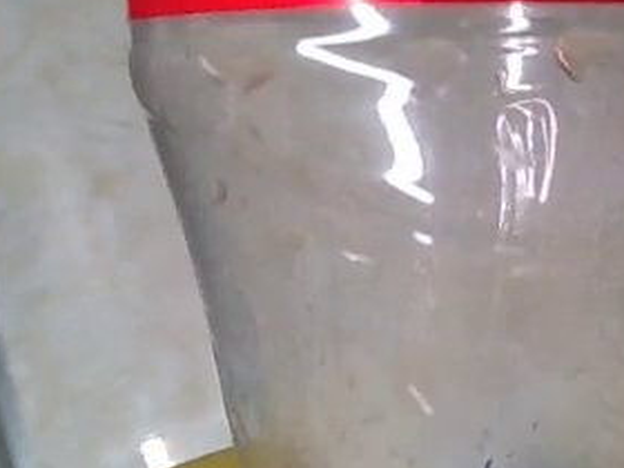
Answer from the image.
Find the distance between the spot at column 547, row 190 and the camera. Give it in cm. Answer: approx. 5.8 centimetres
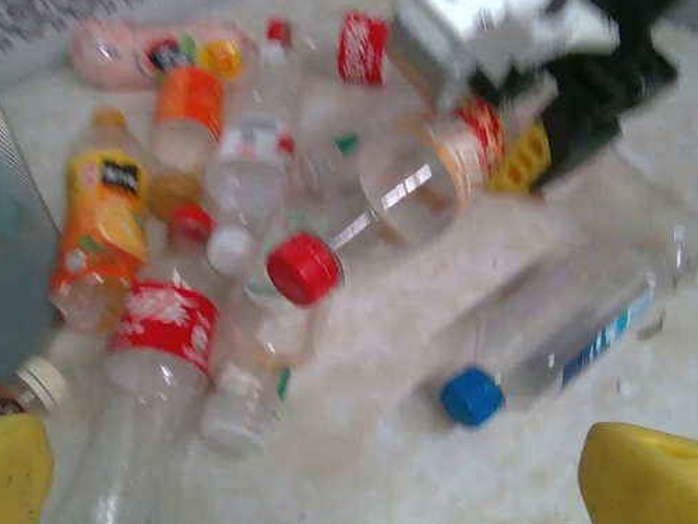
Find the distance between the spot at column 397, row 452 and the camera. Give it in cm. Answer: approx. 32.6 centimetres
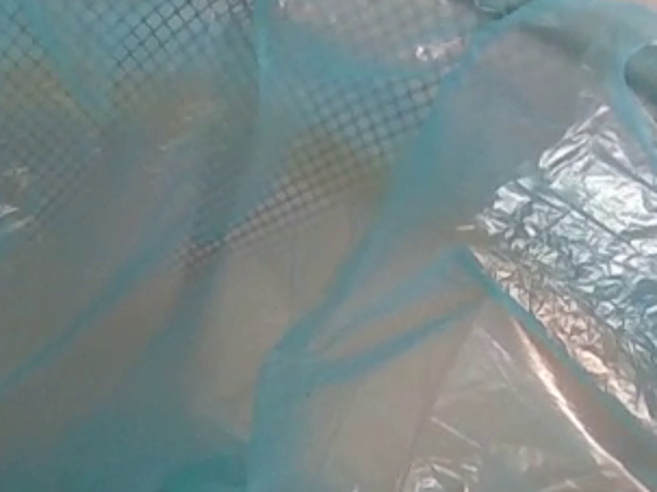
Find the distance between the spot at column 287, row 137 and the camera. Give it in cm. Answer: approx. 16.3 centimetres
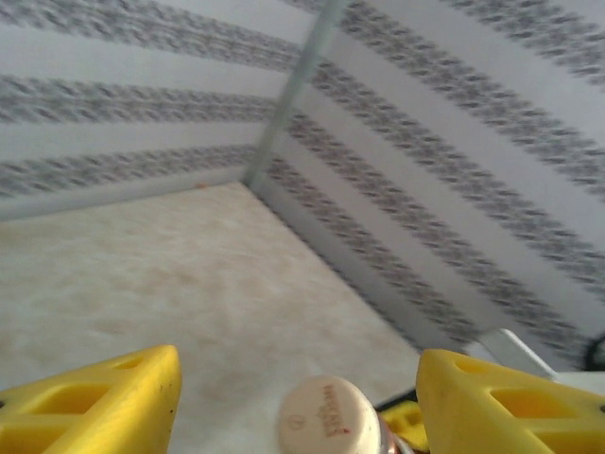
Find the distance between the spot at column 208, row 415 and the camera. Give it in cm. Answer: approx. 50.5 centimetres
